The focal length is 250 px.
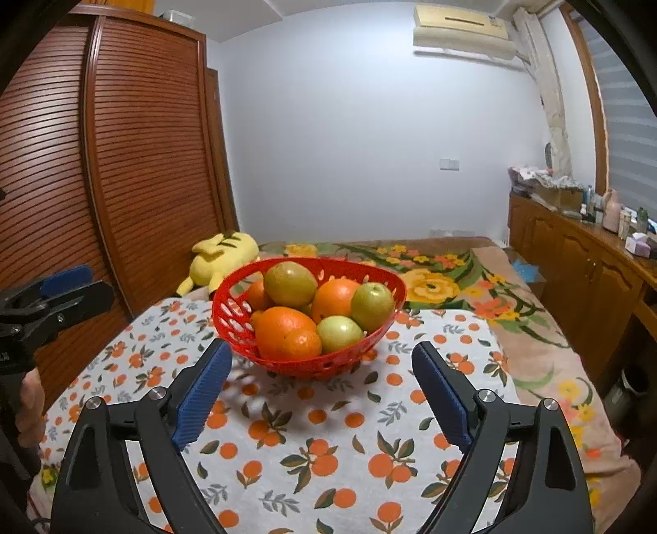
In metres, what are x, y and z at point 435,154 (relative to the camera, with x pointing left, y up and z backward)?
(-0.915, 0.957, -1.746)

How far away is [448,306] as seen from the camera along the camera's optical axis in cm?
84.5

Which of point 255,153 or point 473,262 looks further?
point 255,153

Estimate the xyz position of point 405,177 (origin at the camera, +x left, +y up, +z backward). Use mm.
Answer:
(-681, 782, -1901)

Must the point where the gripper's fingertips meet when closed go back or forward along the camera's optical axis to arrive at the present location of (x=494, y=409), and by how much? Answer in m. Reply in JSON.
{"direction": "back", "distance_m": 0.068}

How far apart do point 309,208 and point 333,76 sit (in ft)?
4.006

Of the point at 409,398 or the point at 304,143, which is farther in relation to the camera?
the point at 304,143

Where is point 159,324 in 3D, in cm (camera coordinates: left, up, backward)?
(33.2, -10.6, -43.2)

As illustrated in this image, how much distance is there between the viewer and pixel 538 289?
120.6 centimetres

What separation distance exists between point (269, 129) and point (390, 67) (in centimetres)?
118.3

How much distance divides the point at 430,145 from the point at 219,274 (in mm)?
1807

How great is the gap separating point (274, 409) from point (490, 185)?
2.271 m

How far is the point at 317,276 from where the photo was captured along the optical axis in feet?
1.378

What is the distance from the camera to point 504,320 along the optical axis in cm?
69.9

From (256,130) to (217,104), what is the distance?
1.550 ft

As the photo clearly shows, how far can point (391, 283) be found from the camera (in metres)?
0.331

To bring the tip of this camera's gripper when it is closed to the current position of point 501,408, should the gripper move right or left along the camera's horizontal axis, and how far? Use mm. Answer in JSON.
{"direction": "right", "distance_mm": 60}

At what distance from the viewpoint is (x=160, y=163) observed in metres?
0.844

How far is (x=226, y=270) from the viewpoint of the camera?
104.6 cm

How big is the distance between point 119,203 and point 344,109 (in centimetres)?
177.5

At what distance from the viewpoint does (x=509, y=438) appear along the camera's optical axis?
2.22 inches

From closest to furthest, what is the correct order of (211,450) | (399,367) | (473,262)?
(211,450), (399,367), (473,262)

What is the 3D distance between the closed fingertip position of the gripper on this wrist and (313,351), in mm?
112

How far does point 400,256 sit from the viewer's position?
127.5 cm

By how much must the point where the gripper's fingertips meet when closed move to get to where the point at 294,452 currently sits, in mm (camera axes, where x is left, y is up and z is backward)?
(30, -147, -79)

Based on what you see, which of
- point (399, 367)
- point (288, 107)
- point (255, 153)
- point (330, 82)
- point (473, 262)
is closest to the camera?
point (399, 367)

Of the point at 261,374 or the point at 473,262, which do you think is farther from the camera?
the point at 473,262
